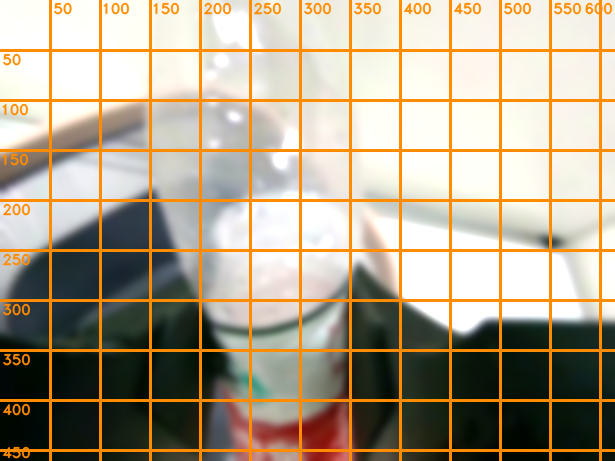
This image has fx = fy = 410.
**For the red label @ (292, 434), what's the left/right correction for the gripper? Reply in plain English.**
About 4 mm right.

